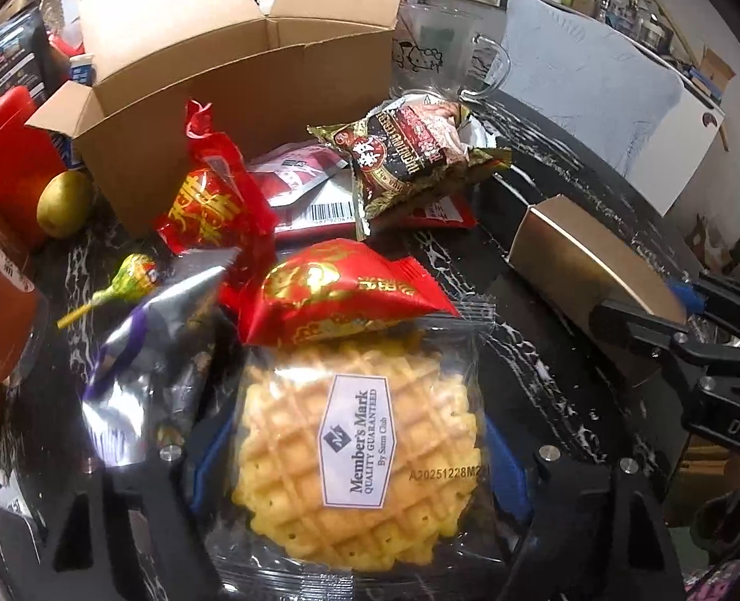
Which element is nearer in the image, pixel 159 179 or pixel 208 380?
pixel 208 380

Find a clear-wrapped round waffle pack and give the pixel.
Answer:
(358,439)

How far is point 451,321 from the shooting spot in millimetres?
113

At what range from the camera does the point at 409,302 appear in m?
0.093

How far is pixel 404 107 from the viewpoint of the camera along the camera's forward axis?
0.482 ft

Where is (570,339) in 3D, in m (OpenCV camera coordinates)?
(0.113, 0.021, 0.147)

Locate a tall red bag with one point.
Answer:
(212,202)

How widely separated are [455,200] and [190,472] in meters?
0.191

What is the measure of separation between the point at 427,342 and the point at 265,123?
179 millimetres

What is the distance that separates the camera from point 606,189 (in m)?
0.235

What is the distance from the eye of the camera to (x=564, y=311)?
0.141m

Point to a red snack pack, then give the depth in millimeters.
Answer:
(338, 293), 89 millimeters

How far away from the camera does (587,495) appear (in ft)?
0.172

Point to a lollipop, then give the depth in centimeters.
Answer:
(132,278), 13.0 centimeters

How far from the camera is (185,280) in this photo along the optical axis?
0.108 m

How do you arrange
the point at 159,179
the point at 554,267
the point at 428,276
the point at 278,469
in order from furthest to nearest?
the point at 159,179, the point at 554,267, the point at 428,276, the point at 278,469

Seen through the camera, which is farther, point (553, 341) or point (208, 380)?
point (553, 341)

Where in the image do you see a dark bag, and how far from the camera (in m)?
(419,152), 0.136 m

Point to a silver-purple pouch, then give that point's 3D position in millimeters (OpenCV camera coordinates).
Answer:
[157, 328], at (-81, 10, 97)

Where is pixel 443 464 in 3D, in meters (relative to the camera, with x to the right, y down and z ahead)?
(0.023, 0.049, 0.082)

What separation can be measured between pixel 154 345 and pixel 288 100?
0.176m

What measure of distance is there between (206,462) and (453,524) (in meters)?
0.073

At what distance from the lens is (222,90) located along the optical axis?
0.451ft
